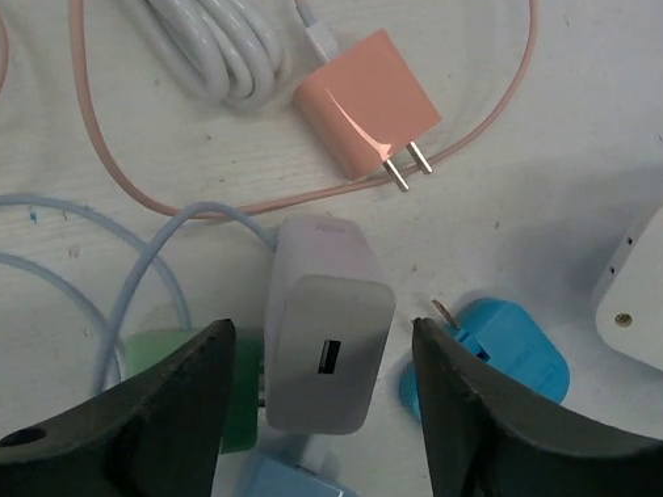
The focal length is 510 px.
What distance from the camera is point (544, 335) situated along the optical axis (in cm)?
21.6

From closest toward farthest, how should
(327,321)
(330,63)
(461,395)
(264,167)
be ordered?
(461,395) → (327,321) → (330,63) → (264,167)

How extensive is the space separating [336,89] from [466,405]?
132 mm

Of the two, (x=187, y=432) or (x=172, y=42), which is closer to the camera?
(x=187, y=432)

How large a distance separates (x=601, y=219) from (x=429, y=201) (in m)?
0.089

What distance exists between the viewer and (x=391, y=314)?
0.140 m

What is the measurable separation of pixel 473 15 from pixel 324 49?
0.078 metres

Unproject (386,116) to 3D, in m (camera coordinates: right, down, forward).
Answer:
(0.021, -0.049, 0.189)

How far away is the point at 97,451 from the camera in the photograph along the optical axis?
6.7 centimetres

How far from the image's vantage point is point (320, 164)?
0.212 metres

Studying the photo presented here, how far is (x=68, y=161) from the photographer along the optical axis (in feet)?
0.632

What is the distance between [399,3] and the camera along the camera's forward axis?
21.8 centimetres

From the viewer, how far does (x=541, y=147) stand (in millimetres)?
233

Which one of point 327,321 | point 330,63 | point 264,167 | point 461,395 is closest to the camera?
point 461,395

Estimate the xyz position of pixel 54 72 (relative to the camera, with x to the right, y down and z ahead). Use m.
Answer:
(-0.102, -0.065, 0.191)

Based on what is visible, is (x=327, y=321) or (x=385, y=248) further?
(x=385, y=248)

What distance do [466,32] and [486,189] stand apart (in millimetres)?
71

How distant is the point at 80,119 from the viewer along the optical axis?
19.3cm

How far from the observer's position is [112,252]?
0.643 feet

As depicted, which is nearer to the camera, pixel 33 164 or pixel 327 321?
pixel 327 321

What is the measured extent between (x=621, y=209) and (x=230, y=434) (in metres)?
0.205

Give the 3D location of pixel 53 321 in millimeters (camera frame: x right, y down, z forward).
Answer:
(-102, 27, 192)

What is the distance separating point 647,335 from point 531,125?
0.105 metres
